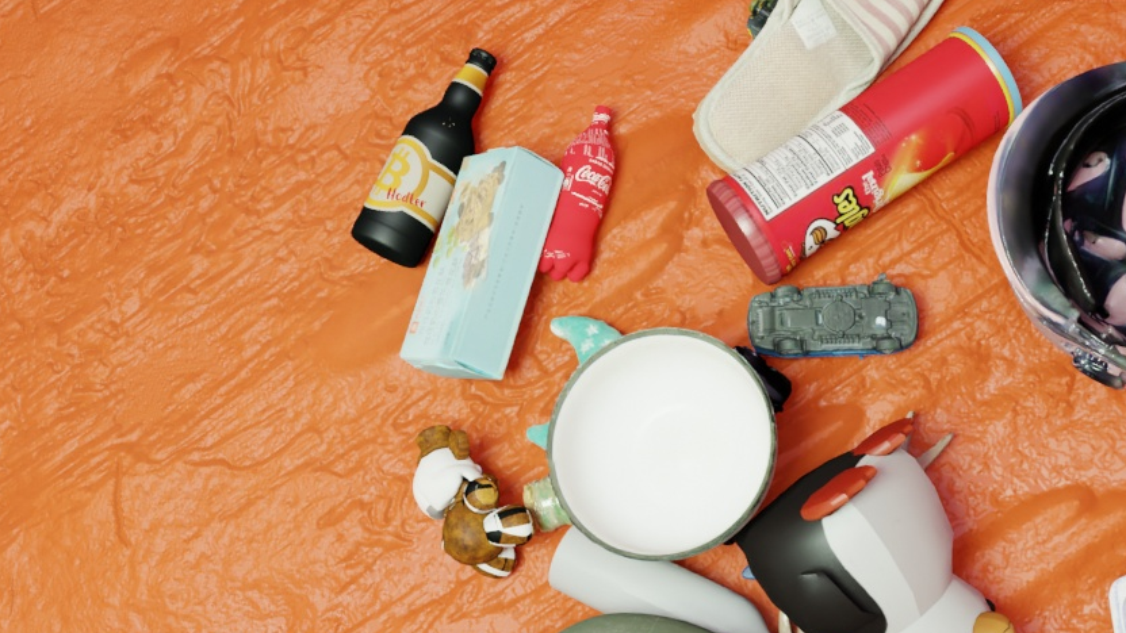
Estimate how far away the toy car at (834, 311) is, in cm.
88.9
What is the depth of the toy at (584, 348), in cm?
92.5
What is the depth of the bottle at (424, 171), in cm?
98.4
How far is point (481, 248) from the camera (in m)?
0.912
